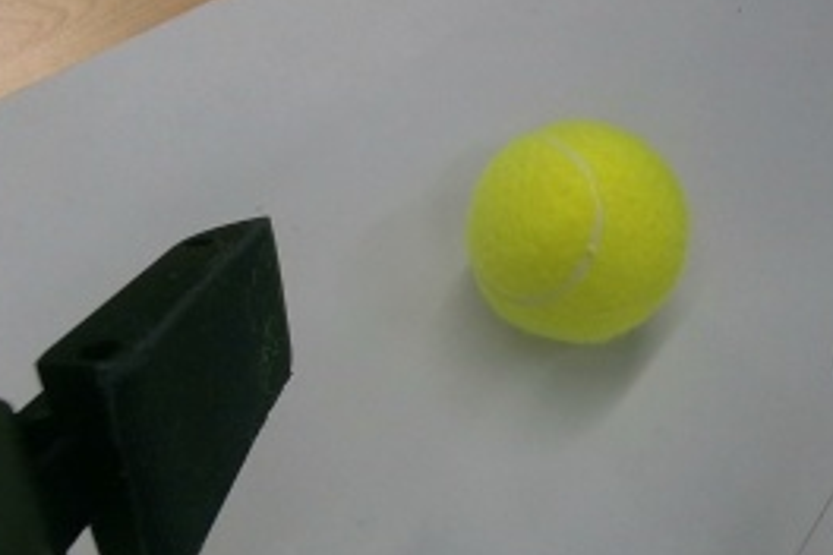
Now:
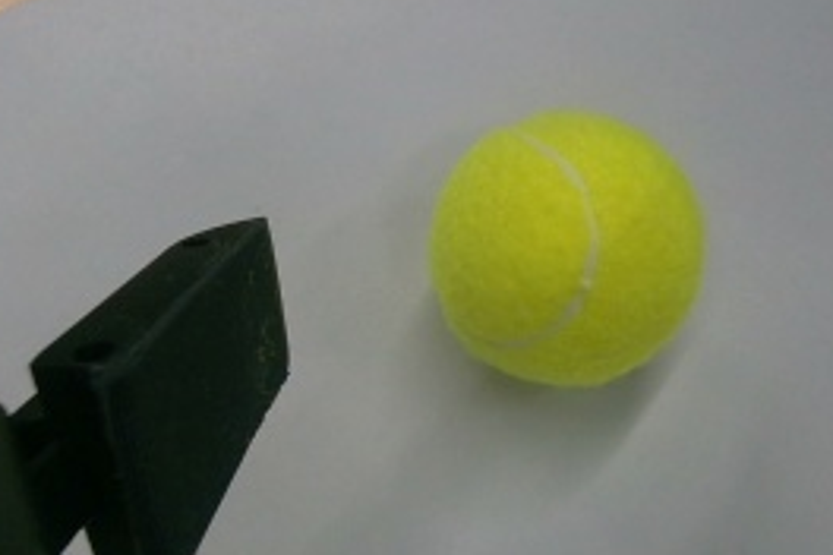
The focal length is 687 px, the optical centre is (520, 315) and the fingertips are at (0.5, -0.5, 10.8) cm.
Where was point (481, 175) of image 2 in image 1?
[510, 166]
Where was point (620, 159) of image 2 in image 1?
[618, 153]
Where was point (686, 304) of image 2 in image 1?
[674, 272]
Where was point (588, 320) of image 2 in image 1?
[594, 278]
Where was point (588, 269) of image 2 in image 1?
[594, 237]
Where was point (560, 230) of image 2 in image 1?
[573, 207]
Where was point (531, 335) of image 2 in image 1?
[549, 291]
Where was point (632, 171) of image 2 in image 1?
[628, 163]
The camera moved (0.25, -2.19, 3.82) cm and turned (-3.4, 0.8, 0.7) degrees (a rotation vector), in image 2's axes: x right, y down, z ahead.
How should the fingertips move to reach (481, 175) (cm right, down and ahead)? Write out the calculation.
Match in image 1: (510, 166)
Lens distortion: small
Without the rotation = (510, 166) rotated by (3.4, -0.8, -0.7) degrees = (498, 123)
Parallax in y = 123 - 175 = -52 px
Pixels from centre = 123 - 315 = -192 px
Depth = (focal length * move down - pixels from centre * move ahead) / parallax = (687 * (-2.19) - (-192) * 3.82) / (-52) = (-1504.53 - (-733.44)) / (-52) = -771.09 / (-52) = 14.8 cm
Right of the camera = (x - centre x) * depth / focal length = (481 - 520) * 14.8 / 687 = -0.8 cm
Down from the camera = (y - centre y) * depth / focal length = (175 - 315) * 14.8 / 687 = -3.0 cm
From the fingertips = (right, down, depth) - fingertips = (-0.8, -3.0, 14.8) - (0.5, -0.5, 10.8) = (-1.3, -2.5, 4.0) cm
Between the fingers? no
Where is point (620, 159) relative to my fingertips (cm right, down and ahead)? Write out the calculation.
Match in image 1: (618, 153)
Lens distortion: small
Without the rotation = (618, 153) rotated by (3.4, -0.8, -0.7) degrees = (607, 109)
Parallax in y = 109 - 159 = -50 px
Pixels from centre = 109 - 315 = -206 px
Depth = (focal length * move down - pixels from centre * move ahead) / parallax = (687 * (-2.19) - (-206) * 3.82) / (-50) = (-1504.53 - (-786.92)) / (-50) = -717.61 / (-50) = 14.4 cm
Right of the camera = (x - centre x) * depth / focal length = (620 - 520) * 14.4 / 687 = 2.1 cm
Down from the camera = (y - centre y) * depth / focal length = (159 - 315) * 14.4 / 687 = -3.3 cm
From the fingertips = (right, down, depth) - fingertips = (2.1, -3.3, 14.4) - (0.5, -0.5, 10.8) = (1.6, -2.8, 3.6) cm
Between the fingers? no
